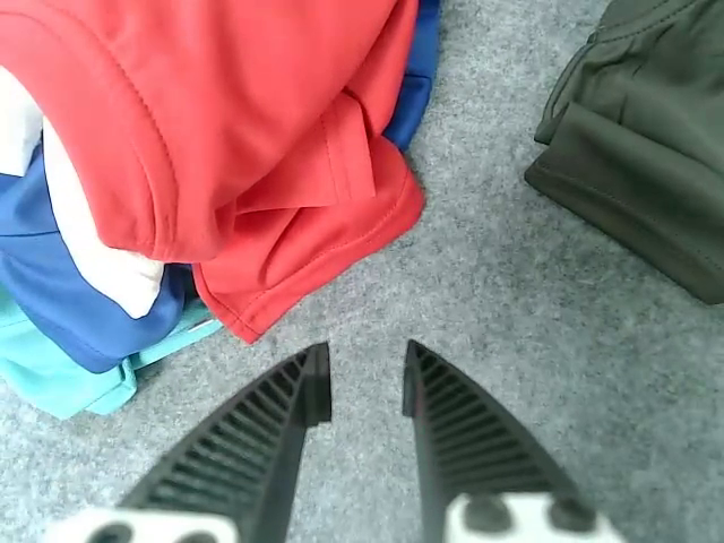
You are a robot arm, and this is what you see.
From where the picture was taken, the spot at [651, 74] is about 0.261 m away.
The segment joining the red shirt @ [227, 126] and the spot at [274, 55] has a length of 0.029 m.
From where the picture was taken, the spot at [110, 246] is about 0.153 m away.
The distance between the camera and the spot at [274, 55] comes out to 0.168 m.
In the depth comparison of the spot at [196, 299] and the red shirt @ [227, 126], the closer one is the red shirt @ [227, 126].
